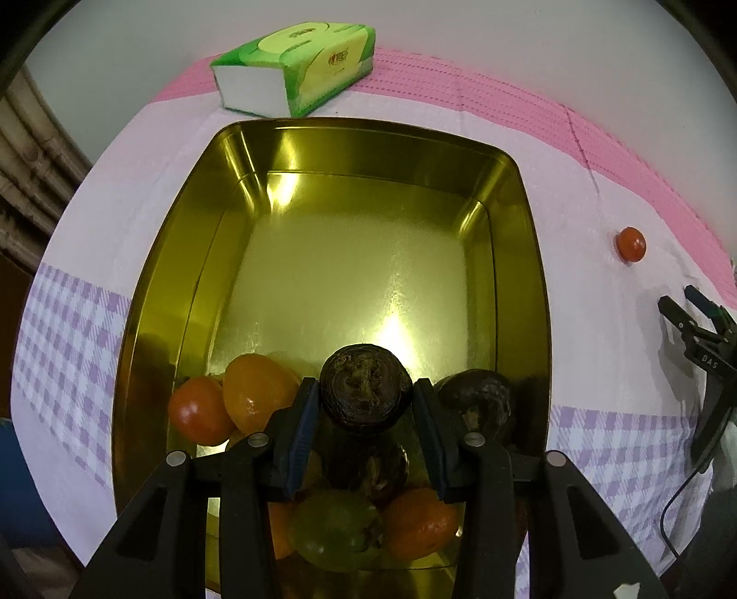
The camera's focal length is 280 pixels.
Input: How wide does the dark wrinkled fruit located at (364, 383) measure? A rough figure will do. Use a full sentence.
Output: The real-world width of the dark wrinkled fruit located at (364, 383) is close to 4 centimetres.
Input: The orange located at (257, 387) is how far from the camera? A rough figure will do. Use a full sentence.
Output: The depth of the orange located at (257, 387) is 11 centimetres.
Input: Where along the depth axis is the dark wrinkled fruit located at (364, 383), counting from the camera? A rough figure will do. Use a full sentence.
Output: The z-distance from the camera to the dark wrinkled fruit located at (364, 383) is 11 centimetres.
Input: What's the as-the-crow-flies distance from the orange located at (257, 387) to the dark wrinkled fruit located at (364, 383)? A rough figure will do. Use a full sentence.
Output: distance from the orange located at (257, 387) to the dark wrinkled fruit located at (364, 383) is roughly 4 centimetres
